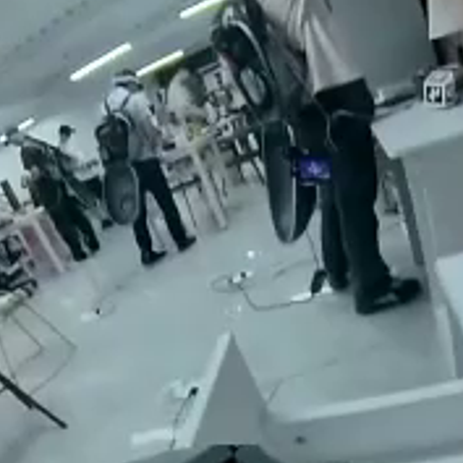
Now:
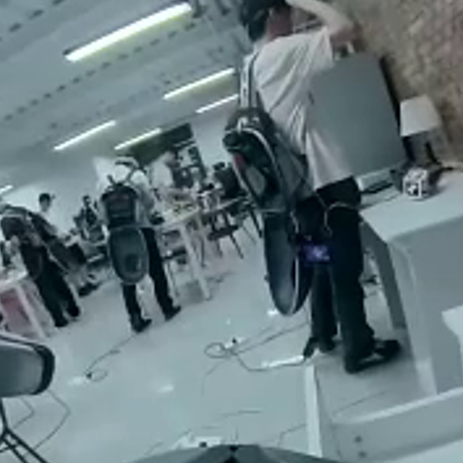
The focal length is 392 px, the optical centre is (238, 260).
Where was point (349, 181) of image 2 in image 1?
[357, 85]
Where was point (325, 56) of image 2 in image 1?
out of view
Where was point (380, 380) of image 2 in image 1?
[396, 324]
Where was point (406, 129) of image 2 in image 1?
[435, 30]
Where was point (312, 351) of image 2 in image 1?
[320, 288]
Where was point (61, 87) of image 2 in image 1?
[69, 11]
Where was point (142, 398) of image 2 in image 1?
[144, 333]
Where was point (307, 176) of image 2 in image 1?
[305, 78]
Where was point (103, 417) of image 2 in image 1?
[109, 356]
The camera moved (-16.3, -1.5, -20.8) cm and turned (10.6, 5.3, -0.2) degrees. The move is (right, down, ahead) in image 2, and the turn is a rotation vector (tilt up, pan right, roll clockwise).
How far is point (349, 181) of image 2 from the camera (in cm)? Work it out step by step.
In image 1: (357, 85)
Lens distortion: too large to triangulate
Depth: about 146.6 cm
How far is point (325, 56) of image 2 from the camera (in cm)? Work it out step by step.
In image 1: out of view, so can't triangulate
Depth: about 128.7 cm
